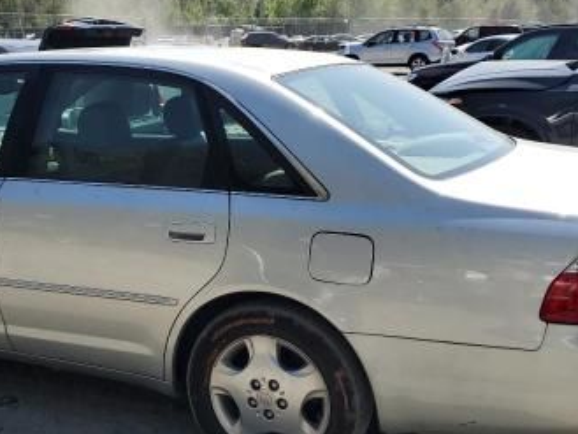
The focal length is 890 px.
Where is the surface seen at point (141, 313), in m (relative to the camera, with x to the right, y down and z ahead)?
(-0.57, 0.38, 3.43)

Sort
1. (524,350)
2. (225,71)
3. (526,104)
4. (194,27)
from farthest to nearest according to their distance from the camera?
(194,27)
(526,104)
(225,71)
(524,350)

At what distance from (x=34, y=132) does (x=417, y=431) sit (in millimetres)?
1960

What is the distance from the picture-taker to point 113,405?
402 centimetres

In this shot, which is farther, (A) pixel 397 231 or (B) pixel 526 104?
(B) pixel 526 104

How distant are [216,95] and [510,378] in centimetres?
148

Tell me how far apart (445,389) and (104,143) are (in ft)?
5.41

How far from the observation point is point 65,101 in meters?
3.72

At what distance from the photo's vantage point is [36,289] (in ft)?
11.8

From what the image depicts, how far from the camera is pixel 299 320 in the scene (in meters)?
3.19

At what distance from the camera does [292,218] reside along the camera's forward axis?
3.17 metres

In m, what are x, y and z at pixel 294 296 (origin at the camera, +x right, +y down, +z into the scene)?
(0.02, 0.28, 3.16)

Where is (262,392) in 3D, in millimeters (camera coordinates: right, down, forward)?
(-98, 656, 3306)

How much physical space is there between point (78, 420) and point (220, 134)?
1.46 meters

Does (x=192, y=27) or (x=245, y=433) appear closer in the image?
(x=245, y=433)

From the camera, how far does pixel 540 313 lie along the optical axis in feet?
9.66

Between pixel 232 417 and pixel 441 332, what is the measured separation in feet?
2.97

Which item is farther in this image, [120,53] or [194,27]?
[194,27]

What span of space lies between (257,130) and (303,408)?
40.9 inches

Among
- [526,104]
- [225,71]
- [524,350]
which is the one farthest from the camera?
[526,104]

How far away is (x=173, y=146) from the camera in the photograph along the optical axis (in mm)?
3477

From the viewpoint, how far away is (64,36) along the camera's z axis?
8.79 meters

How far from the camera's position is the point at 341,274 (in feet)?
10.2
